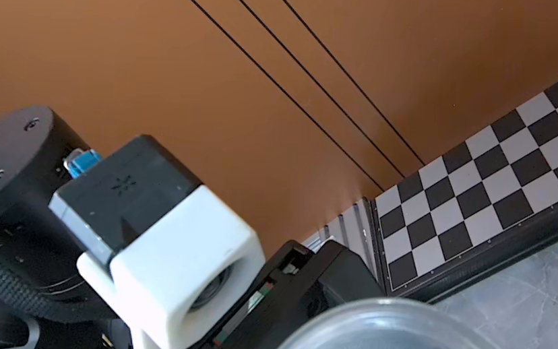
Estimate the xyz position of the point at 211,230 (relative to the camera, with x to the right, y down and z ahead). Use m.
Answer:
(-0.016, 0.013, 0.121)

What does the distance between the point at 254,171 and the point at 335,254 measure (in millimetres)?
466

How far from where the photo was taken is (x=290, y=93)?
57.7 centimetres

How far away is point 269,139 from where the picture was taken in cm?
61.7

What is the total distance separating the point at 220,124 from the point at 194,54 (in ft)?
0.30

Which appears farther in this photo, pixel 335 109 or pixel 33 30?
pixel 335 109

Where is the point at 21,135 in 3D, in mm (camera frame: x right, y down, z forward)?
(-97, -14, 196)

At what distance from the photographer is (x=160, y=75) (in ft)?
1.83

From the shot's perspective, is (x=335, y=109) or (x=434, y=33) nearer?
(x=434, y=33)

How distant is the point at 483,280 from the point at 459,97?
0.781 feet

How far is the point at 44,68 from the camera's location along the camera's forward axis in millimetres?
553

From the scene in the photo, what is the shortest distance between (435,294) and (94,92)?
1.476 ft

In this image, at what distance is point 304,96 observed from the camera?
22.86 inches

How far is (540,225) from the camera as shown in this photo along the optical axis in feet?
1.39

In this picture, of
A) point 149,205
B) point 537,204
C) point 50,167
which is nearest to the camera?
point 149,205

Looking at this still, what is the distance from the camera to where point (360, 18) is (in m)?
0.52

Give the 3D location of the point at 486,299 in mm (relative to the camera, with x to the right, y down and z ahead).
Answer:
(226, 127, 459)

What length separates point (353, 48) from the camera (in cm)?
54.2

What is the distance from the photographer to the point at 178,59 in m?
0.55

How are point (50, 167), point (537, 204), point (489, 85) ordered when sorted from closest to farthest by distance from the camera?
point (50, 167) < point (537, 204) < point (489, 85)

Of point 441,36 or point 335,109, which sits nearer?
point 441,36

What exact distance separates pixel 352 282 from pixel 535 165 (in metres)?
0.38

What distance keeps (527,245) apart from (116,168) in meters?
0.45
